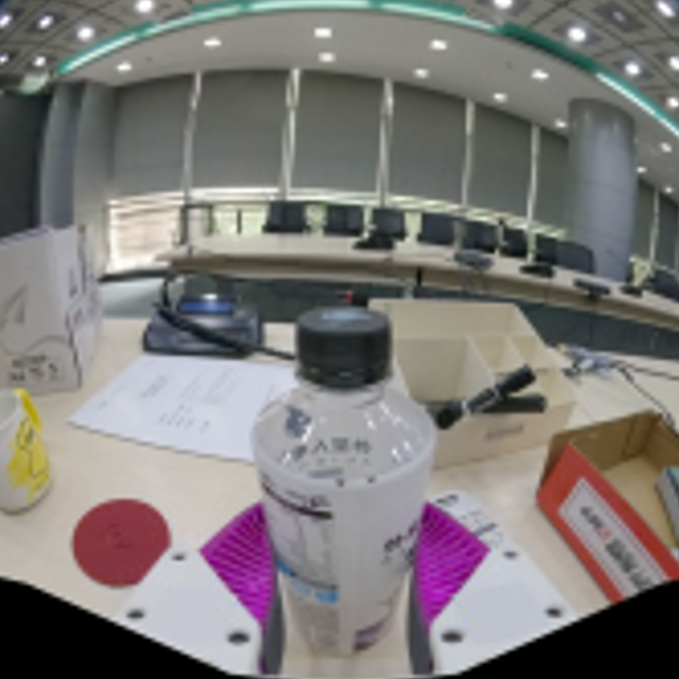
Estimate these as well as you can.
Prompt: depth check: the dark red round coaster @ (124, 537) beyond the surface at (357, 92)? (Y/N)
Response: N.

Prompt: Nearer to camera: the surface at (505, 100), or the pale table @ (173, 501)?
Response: The pale table @ (173, 501).

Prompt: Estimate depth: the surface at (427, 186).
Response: 190.5 inches.

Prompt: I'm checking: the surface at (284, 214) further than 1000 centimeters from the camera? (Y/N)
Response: N.

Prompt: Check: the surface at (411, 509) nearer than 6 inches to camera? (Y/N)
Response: Y.

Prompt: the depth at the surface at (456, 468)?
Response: 12.8 inches.

